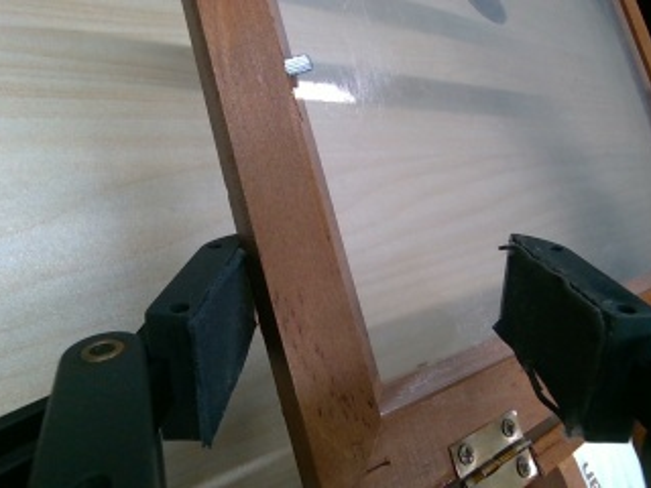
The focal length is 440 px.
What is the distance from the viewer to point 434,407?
86 mm

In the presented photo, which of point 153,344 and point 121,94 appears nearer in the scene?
point 153,344

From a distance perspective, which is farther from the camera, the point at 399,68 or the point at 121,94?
the point at 399,68

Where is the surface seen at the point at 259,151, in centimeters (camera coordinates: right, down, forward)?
(-1.2, -1.7, 8.4)

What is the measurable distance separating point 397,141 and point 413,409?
152mm

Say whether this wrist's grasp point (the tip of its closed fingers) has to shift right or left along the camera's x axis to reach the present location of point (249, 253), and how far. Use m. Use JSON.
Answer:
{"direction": "left", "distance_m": 0.028}

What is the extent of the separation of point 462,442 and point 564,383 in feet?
0.10

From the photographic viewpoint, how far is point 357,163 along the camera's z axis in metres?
0.19

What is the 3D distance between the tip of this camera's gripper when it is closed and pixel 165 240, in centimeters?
6.8

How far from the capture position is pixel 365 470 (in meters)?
0.07

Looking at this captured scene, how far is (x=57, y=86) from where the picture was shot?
141mm

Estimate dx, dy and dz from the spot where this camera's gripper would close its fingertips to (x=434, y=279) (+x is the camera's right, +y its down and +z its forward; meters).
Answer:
(0.031, 0.007, 0.071)

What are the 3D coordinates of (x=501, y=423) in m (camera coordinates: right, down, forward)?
(0.037, 0.038, 0.091)

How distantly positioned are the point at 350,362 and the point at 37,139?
0.12m

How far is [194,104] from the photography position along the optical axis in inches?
6.43

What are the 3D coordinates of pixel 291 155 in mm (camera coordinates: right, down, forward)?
(-7, -17, 87)

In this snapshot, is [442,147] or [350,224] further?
[442,147]

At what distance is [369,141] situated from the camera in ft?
0.66

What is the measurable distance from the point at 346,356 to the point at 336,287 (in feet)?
0.04

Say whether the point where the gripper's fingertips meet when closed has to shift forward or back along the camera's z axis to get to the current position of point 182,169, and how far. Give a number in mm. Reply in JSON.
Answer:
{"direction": "forward", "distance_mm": 37}

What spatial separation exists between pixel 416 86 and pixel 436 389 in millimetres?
191

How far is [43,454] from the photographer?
4.9 cm

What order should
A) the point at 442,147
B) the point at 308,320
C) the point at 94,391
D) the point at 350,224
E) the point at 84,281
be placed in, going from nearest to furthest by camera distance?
1. the point at 94,391
2. the point at 308,320
3. the point at 84,281
4. the point at 350,224
5. the point at 442,147

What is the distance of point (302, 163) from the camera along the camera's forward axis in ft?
0.29

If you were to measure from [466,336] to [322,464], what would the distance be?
0.402 feet

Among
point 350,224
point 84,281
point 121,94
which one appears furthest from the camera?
point 350,224

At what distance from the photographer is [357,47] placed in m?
0.23
